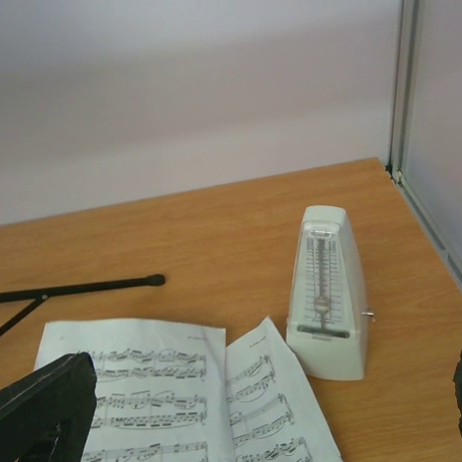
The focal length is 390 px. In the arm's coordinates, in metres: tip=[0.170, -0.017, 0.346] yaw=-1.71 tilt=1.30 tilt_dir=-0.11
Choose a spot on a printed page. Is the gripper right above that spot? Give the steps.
Printed page: at (281, 435)
Where the gripper would land: below the picture
Gap right in the picture ≈ -0.033 m
Gap up in the picture ≈ 0.116 m
Picture right, in the arm's axes = (cos(yaw), sin(yaw)) = (cos(-1.71), sin(-1.71)) = (-0.139, -0.990)
Picture up, in the arm's axes = (-sin(yaw), cos(yaw)) = (0.990, -0.139)
Move = gap right × picture right + gap up × picture up = -0.033 × (-0.139, -0.990) + 0.116 × (0.990, -0.139) = (0.119, 0.017) m
New position = tip + move = (0.170, -0.017) + (0.119, 0.017) = (0.289, 0.000) m
Length of the move = √(0.119² + 0.017²) = 0.120 m
Lined up (within 0.02 m)? 0.120 ≥ 0.02, so no
